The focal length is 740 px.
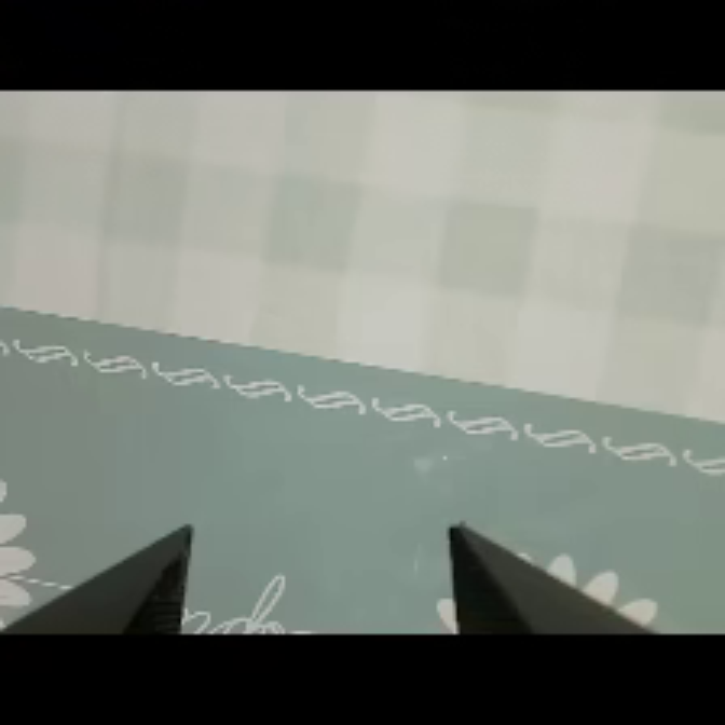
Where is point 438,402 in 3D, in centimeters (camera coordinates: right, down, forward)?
(5.8, -0.1, 34.8)

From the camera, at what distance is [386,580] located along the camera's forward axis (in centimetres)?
36.0

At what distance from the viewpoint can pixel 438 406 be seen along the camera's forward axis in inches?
13.71

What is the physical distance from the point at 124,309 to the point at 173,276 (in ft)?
0.095

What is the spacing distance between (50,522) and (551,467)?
24.9 centimetres

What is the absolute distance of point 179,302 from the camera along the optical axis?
356mm

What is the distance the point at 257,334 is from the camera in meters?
0.354

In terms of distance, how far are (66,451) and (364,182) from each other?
196mm

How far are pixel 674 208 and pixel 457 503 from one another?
162mm

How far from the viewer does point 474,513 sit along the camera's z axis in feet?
1.153

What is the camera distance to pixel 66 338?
0.365 metres

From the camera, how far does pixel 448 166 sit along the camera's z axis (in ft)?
1.099

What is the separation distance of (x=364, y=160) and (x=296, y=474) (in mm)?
150

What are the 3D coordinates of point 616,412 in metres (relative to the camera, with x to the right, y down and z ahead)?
(0.138, 0.004, 0.339)

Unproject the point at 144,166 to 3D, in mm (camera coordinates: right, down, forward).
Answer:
(-80, -112, 350)

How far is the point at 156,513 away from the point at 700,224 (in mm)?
284

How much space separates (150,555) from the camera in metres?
0.172

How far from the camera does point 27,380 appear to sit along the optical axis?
1.214ft
